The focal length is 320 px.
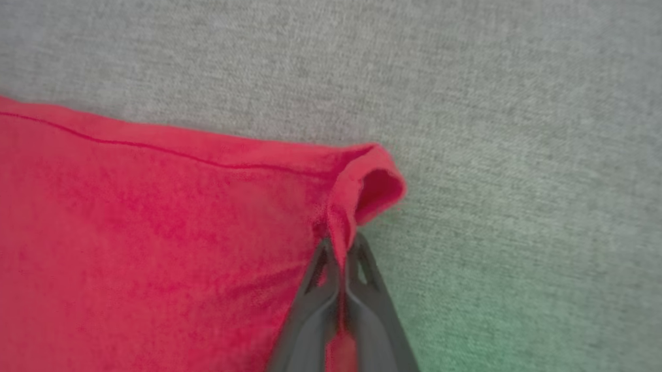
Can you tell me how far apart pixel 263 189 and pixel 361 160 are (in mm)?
30

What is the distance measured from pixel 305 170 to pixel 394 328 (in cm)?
5.0

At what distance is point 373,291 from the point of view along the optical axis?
0.07 m

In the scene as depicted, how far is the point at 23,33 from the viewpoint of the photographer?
0.12 m

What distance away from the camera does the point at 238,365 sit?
92 millimetres

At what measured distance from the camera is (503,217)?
97 mm

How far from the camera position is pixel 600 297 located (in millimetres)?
93

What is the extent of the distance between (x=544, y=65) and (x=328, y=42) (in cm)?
7.0

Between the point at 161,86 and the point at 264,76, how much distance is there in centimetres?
3.6

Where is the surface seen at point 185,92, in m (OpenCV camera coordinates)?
(-0.049, -0.032, 0.109)

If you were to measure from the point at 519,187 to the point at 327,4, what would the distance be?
8.7cm

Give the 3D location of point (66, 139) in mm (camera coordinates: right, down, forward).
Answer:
(-86, -15, 103)

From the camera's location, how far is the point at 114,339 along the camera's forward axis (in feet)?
0.31

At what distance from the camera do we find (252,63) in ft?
0.35

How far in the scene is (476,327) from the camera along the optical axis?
0.09 metres

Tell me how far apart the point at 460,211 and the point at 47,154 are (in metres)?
0.13

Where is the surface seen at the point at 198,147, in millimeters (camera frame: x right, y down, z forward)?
(-41, -12, 99)

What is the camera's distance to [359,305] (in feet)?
0.23
